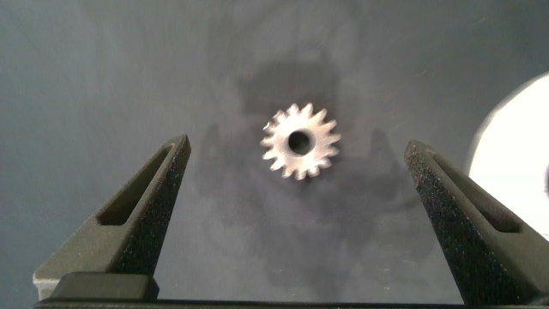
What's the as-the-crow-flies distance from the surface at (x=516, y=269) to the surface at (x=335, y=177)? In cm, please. That's roughly 12.3 cm.
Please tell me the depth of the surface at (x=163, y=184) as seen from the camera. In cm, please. Its depth is about 9.4 cm.
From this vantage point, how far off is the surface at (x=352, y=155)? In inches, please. Looks like 7.2 in.
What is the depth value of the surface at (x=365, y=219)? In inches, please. It's about 7.7 in away.
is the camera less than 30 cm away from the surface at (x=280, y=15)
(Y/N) Y.
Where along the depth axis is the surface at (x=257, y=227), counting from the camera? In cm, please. It's 19.8 cm away.
